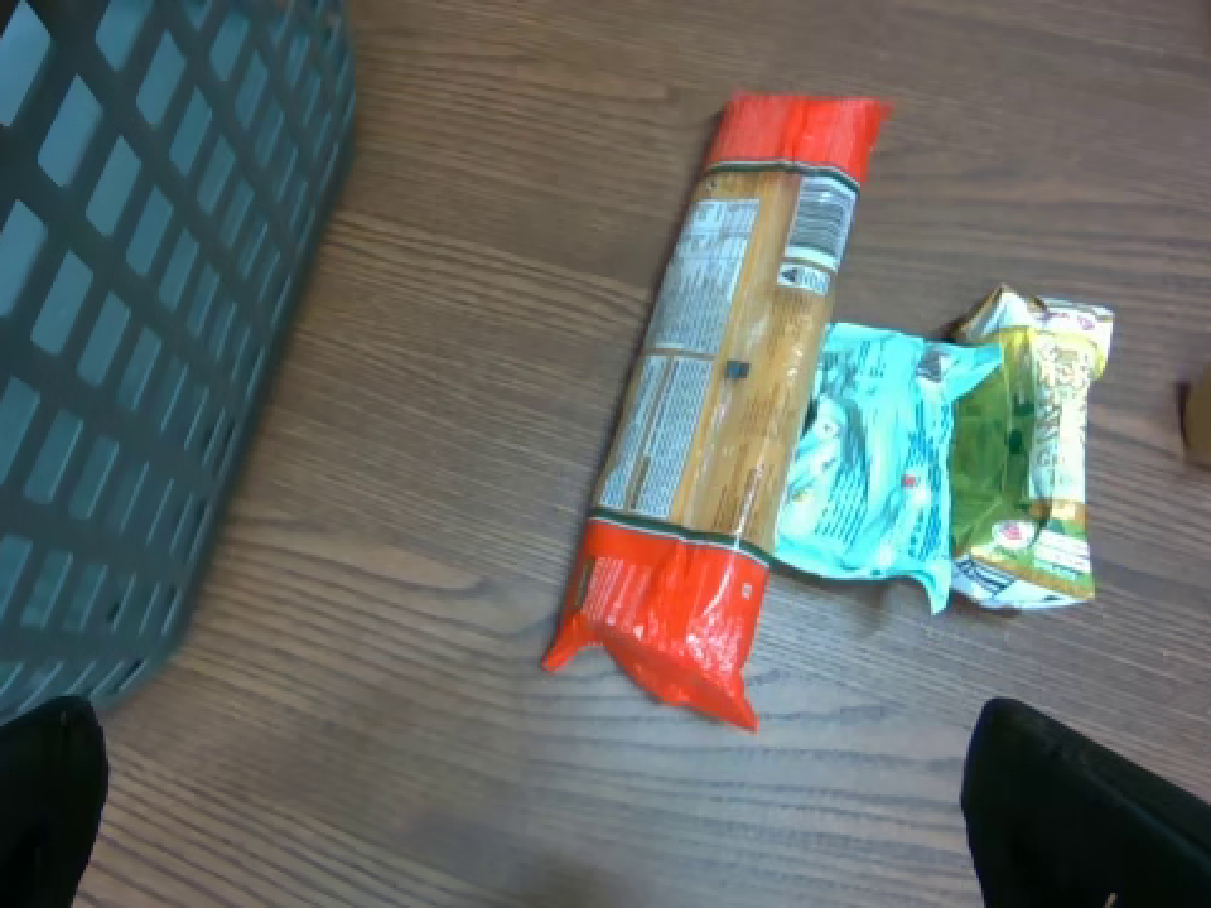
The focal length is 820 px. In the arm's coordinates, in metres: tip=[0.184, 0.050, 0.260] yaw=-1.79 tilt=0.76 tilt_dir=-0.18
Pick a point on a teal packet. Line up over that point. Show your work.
Teal packet: at (861, 525)
Spot straight below the gripper: (540, 724)
Offset right in the picture ≈ 0.132 m
Offset up in the picture ≈ 0.079 m
Picture right, in the arm's axes = (cos(yaw), sin(yaw)) = (cos(-1.79), sin(-1.79)) = (-0.217, -0.976)
Picture up, in the arm's axes = (-sin(yaw), cos(yaw)) = (0.976, -0.217)
Move = offset right · picture right + offset up · picture up = 0.132 · (-0.217, -0.976) + 0.079 · (0.976, -0.217) = (0.048, -0.146) m
Target = tip + move = (0.184, 0.050) + (0.048, -0.146) = (0.232, -0.096) m
Distance to move = √(0.048² + (-0.146)²) = 0.154 m
Lined up already (within 0.02 m)? 0.154 ≥ 0.02, so no
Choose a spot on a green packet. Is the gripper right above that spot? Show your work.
Green packet: at (1017, 528)
Spot straight below the gripper: (540, 724)
Offset right in the picture ≈ 0.187 m
Offset up in the picture ≈ 0.073 m
Picture right, in the arm's axes = (cos(yaw), sin(yaw)) = (cos(-1.79), sin(-1.79)) = (-0.217, -0.976)
Picture up, in the arm's axes = (-sin(yaw), cos(yaw)) = (0.976, -0.217)
Move = offset right · picture right + offset up · picture up = 0.187 · (-0.217, -0.976) + 0.073 · (0.976, -0.217) = (0.031, -0.198) m
Target = tip + move = (0.184, 0.050) + (0.031, -0.198) = (0.215, -0.148) m
Distance to move = √(0.031² + (-0.198)²) = 0.200 m
Lined up (within 0.02 m)? 0.200 ≥ 0.02, so no
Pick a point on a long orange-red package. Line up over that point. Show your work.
Long orange-red package: at (672, 571)
Spot straight below the gripper: (540, 724)
Offset right in the picture ≈ 0.052 m
Offset up in the picture ≈ 0.059 m
Picture right, in the arm's axes = (cos(yaw), sin(yaw)) = (cos(-1.79), sin(-1.79)) = (-0.217, -0.976)
Picture up, in the arm's axes = (-sin(yaw), cos(yaw)) = (0.976, -0.217)
Move = offset right · picture right + offset up · picture up = 0.052 · (-0.217, -0.976) + 0.059 · (0.976, -0.217) = (0.046, -0.064) m
Target = tip + move = (0.184, 0.050) + (0.046, -0.064) = (0.230, -0.014) m
Distance to move = √(0.046² + (-0.064)²) = 0.079 m
Lined up already (within 0.02 m)? 0.079 ≥ 0.02, so no
